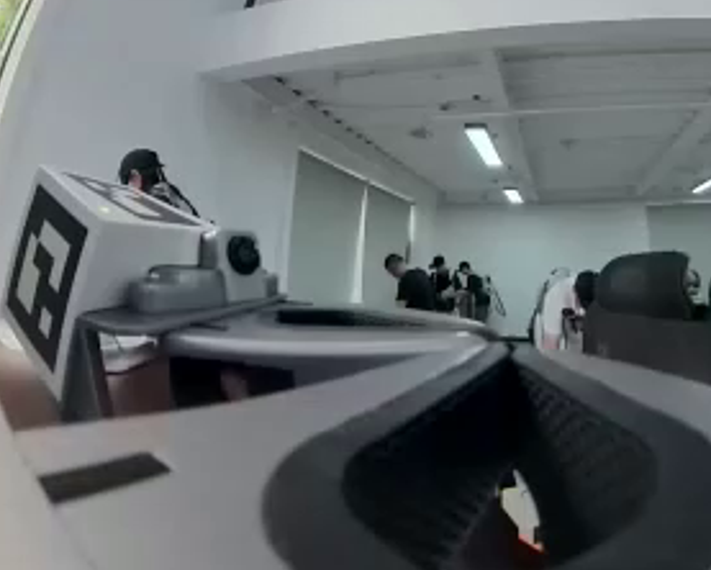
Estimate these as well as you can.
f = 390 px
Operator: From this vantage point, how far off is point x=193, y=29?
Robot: 95.0 inches
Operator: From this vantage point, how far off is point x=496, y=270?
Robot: 189.5 inches
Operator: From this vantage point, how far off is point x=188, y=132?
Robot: 103.5 inches
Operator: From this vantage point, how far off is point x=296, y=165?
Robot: 147.0 inches
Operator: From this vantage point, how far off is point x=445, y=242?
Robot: 201.0 inches
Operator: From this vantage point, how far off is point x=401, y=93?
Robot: 118.9 inches
